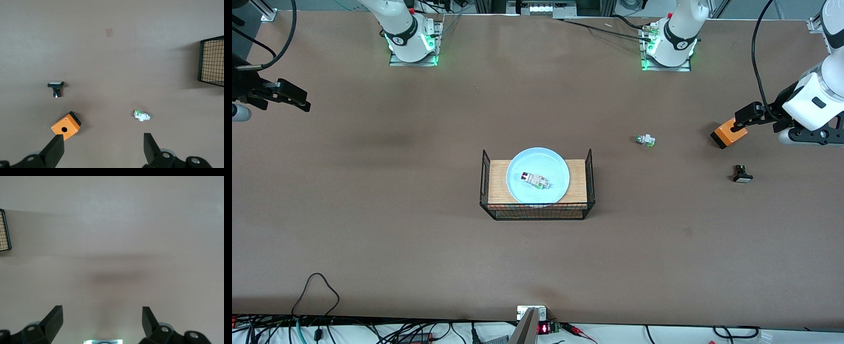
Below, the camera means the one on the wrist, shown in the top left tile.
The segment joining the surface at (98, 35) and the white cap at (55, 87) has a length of 25 cm.
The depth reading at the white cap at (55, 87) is 51 cm.
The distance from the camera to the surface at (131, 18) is 49 cm.
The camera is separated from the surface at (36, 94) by 54 cm.
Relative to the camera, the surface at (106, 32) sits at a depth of 50 cm.
